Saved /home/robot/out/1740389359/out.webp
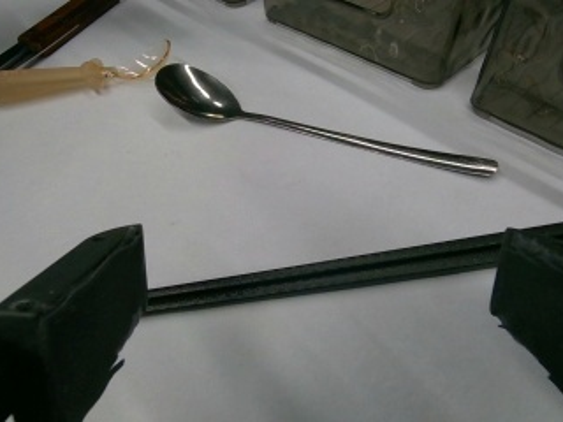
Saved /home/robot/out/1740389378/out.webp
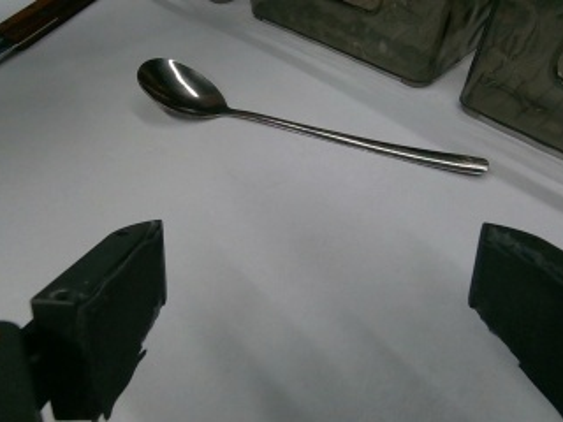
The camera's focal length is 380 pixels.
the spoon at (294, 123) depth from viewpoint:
7.7 inches
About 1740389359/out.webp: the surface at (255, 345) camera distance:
5.2 inches
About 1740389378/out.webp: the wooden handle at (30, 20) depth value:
11.0 inches
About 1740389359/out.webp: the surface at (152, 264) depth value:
6.2 inches
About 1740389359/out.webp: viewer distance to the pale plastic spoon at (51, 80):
9.3 inches
